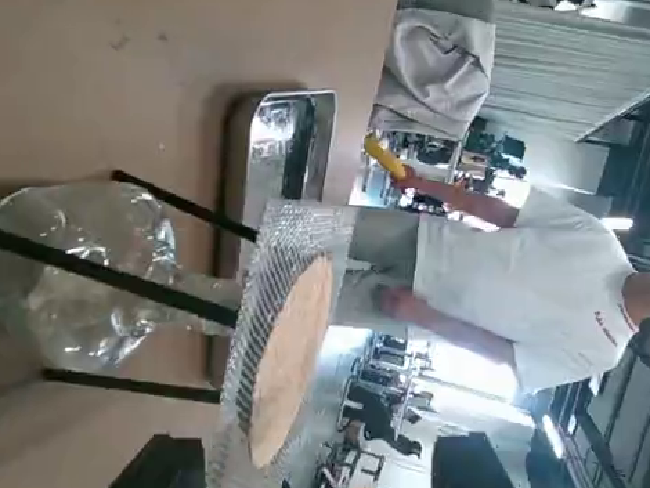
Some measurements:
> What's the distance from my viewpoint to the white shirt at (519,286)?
Around 1.332 m.
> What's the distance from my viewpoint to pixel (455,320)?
Around 1.364 m.
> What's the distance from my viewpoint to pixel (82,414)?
Around 0.299 m.
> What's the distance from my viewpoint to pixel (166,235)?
Around 0.237 m.
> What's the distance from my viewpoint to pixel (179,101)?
Around 0.322 m.
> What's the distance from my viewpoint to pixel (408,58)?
Around 1.640 m.
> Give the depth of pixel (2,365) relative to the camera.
Close to 0.237 m.
